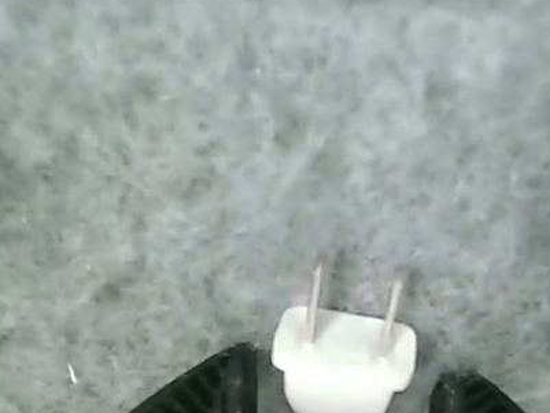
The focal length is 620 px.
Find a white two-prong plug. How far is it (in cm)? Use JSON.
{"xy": [343, 361], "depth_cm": 11.2}
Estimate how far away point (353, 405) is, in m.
0.11
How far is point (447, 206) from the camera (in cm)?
10.3
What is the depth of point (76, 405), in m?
0.12
